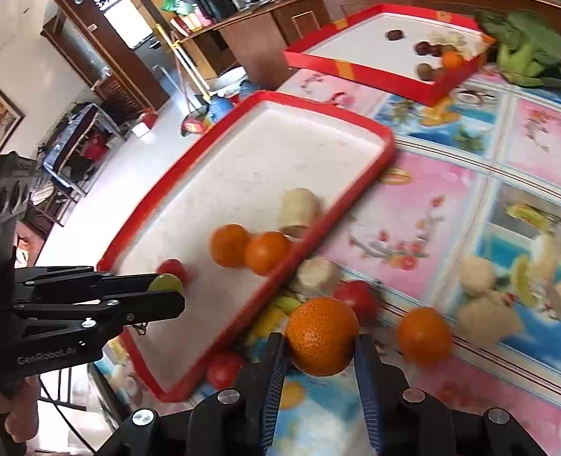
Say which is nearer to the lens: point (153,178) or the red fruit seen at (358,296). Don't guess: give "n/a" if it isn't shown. red fruit seen at (358,296)
